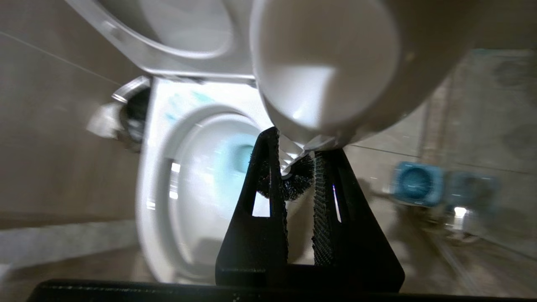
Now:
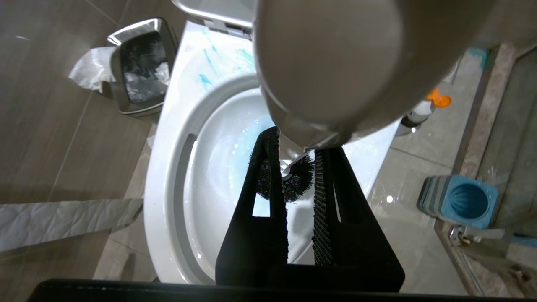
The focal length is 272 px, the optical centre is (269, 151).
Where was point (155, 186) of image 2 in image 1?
[145, 200]
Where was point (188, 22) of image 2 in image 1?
[156, 79]
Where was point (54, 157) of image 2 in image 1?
[85, 192]
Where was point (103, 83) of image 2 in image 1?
[114, 131]
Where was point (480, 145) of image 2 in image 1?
[436, 132]
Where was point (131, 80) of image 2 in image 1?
[137, 126]
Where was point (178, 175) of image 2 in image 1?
[162, 190]
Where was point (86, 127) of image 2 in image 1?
[107, 166]
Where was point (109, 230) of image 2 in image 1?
[138, 250]
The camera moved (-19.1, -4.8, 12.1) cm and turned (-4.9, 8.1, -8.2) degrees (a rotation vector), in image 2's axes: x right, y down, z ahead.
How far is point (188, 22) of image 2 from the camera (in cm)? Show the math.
Match in image 1: (156, 79)
Lens distortion: small
Without the rotation = (156, 79) rotated by (4.9, -8.1, 8.2) degrees = (118, 27)
Parallax in x = 118 - 188 = -70 px
Pixels from centre = 118 - 269 = -151 px
Depth = (focal length * move right - pixels from centre * move ahead) / parallax = (272 * (-19.1) - (-151) * 12.1) / (-70) = (-5195.2 - (-1827.1)) / (-70) = -3368.1 / (-70) = 48.1 cm
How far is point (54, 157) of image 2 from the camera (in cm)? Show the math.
Match in image 1: (85, 192)
Lens distortion: small
Without the rotation = (85, 192) rotated by (4.9, -8.1, 8.2) degrees = (21, 139)
Parallax in x = 21 - 54 = -33 px
Pixels from centre = 21 - 269 = -248 px
Depth = (focal length * move right - pixels from centre * move ahead) / parallax = (272 * (-19.1) - (-248) * 12.1) / (-33) = (-5195.2 - (-3000.8)) / (-33) = -2194.4 / (-33) = 66.5 cm
